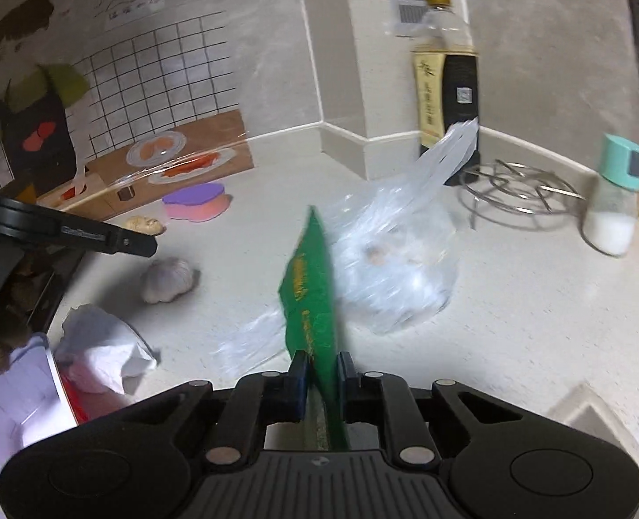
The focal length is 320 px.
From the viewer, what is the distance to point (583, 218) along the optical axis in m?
0.297

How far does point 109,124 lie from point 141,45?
0.499ft

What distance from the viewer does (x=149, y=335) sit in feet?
0.833

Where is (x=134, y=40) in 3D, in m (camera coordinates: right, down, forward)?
(-0.314, -0.382, 0.406)

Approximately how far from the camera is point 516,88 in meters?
0.355

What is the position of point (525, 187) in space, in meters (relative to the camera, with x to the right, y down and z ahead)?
(0.254, -0.093, 0.346)

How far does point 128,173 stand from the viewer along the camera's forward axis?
52.0 centimetres

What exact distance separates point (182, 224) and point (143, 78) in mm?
290

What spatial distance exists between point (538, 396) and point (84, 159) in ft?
2.311

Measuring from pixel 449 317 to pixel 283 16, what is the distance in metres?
0.558

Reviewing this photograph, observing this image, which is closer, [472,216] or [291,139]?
[472,216]

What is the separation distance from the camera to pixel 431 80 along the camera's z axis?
350mm

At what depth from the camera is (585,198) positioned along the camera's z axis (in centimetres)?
29.3

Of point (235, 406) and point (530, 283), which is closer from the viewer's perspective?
point (235, 406)

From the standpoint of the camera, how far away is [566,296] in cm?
21.6

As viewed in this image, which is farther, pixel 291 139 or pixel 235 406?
pixel 291 139

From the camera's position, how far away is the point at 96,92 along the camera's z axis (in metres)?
0.427

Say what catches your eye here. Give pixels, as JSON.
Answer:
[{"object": "flat green wrapper", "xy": [310, 300]}]
